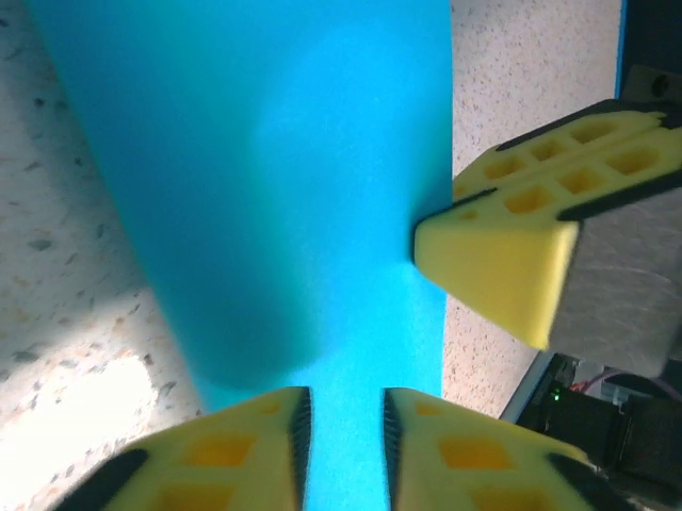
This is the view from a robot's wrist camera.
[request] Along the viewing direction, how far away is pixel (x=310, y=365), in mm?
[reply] Approx. 106 mm
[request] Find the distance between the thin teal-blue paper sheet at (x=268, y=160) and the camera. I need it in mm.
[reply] Approx. 83 mm
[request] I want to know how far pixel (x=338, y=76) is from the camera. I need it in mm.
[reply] Approx. 83 mm
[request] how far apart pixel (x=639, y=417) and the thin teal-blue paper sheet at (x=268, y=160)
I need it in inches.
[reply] Approx. 16.7 in
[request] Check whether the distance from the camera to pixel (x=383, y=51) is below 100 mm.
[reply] Yes
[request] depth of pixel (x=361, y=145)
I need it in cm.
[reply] Approx. 9.2 cm
